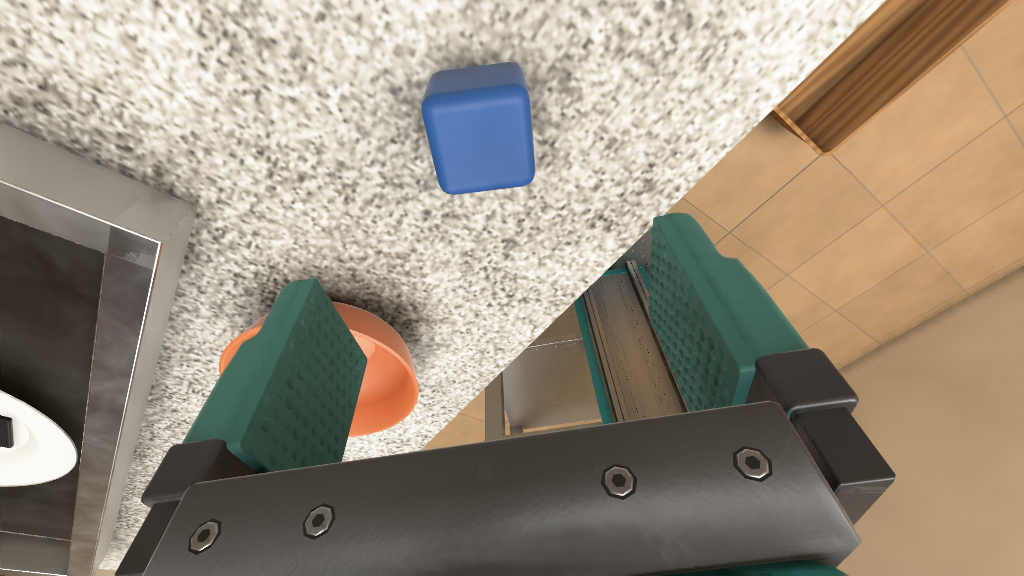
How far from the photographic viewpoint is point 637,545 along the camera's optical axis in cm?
5.3

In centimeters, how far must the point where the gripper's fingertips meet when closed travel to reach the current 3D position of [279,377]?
6.1

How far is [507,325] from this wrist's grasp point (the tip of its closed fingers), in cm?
25.7

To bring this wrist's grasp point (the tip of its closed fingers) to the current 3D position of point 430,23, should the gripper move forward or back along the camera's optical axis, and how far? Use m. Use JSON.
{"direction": "forward", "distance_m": 0.100}

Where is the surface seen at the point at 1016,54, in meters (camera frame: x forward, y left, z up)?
(1.066, -1.255, 0.581)

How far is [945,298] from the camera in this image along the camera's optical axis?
163.2 centimetres

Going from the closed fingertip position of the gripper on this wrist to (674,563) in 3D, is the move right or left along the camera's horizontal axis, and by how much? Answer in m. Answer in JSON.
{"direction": "right", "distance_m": 0.025}

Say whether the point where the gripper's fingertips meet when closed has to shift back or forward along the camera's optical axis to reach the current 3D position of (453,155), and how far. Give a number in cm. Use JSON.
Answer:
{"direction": "forward", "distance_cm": 9.1}

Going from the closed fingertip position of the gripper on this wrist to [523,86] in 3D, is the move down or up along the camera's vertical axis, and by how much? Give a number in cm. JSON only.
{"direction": "up", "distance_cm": 10.1}

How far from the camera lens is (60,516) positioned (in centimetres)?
57.5

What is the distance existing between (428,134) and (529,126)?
2.03 inches

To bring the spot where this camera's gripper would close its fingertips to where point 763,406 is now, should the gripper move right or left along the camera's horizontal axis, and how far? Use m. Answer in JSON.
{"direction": "right", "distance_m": 0.043}

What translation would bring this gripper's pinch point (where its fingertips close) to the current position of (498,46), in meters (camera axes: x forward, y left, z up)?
(0.108, 0.002, 0.138)

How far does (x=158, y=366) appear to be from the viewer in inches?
15.67

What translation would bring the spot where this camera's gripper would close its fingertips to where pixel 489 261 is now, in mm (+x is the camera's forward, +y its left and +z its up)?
(207, 12, 23)

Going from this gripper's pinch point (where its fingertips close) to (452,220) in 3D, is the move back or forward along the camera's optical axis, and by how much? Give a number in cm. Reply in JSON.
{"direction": "forward", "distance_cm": 18.0}

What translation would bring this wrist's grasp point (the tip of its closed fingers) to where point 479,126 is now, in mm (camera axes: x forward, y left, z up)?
(82, 10, 83)

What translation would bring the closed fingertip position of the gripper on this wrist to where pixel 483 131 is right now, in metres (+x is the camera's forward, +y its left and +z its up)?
(0.084, 0.009, 0.081)

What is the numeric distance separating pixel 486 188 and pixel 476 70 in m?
0.063

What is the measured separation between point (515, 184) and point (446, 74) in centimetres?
7.0
